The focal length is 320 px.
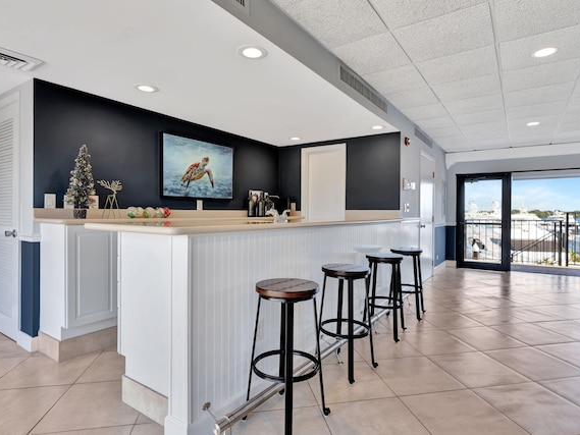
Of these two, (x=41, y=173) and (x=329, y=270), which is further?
(x=41, y=173)

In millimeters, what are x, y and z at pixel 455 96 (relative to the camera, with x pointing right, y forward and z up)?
(1926, 3738, 1413)

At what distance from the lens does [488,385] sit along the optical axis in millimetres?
2243

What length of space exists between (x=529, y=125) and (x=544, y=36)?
3169 mm

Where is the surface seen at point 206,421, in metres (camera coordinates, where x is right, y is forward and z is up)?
(-0.44, 1.70, -1.07)

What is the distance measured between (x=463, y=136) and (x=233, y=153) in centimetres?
405

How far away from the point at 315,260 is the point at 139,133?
2509 mm

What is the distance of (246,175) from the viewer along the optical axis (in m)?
5.11

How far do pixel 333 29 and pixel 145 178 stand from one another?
8.44ft

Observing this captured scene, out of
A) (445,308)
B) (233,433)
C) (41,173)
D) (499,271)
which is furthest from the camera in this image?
(499,271)

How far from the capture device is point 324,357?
2583 millimetres

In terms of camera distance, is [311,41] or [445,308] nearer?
[311,41]

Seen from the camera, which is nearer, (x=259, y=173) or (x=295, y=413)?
(x=295, y=413)

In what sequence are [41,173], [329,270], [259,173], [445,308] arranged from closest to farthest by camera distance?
[329,270]
[41,173]
[445,308]
[259,173]

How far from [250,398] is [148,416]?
588 mm

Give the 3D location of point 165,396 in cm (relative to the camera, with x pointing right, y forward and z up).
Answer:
(-69, 182, -100)

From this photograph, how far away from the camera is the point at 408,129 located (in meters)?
4.69

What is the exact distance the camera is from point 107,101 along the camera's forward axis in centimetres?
336

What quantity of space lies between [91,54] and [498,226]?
24.7ft

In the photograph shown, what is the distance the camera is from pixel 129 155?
11.7 feet

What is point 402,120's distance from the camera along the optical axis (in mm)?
4453

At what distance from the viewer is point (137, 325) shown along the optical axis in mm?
1916

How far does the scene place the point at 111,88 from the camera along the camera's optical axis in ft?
9.85
